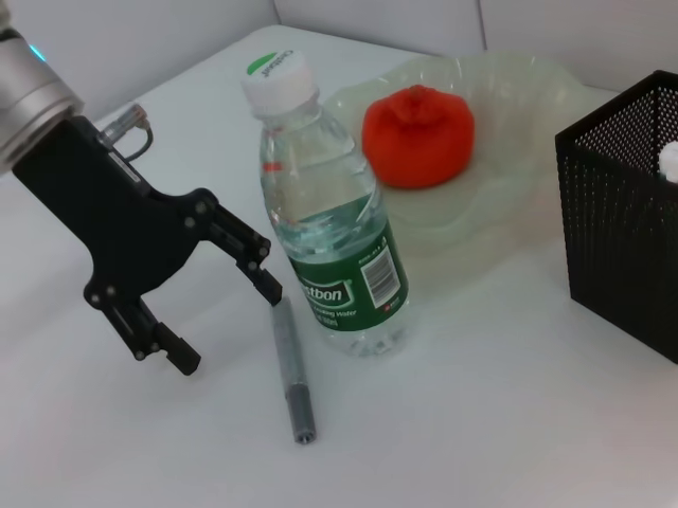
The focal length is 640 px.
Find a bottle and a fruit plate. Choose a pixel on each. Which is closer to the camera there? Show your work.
Bottle: at (328, 217), depth ≈ 30.4 cm
Fruit plate: at (523, 97), depth ≈ 47.7 cm
Compare the depths: 30.4 < 47.7
Answer: bottle
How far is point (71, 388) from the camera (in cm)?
41.9
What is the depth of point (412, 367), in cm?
35.2
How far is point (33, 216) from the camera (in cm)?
61.8
